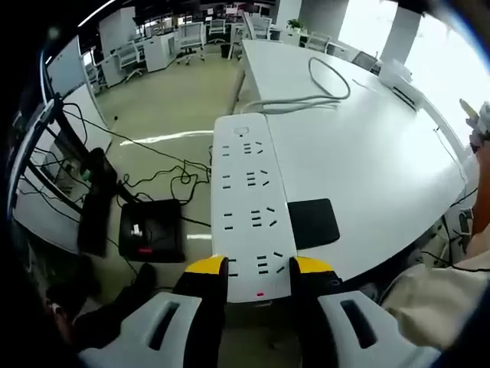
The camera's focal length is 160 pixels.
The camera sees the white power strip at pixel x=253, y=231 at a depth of 14 cm.
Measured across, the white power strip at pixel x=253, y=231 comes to 7 cm.
